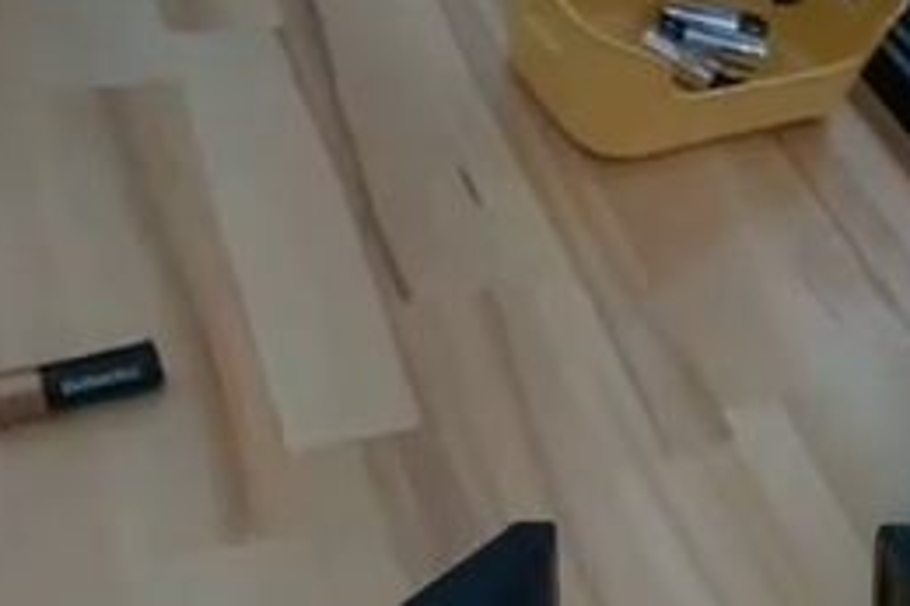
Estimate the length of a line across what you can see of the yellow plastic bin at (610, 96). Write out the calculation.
Actual size: about 15.2 cm
Edge pixels: (512, 21), (876, 45)
Size in the image = sqrt((876 - 512)^2 + (45 - 21)^2) = 365 px
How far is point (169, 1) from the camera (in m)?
0.46
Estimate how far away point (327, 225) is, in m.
0.40
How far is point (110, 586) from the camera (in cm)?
30.0
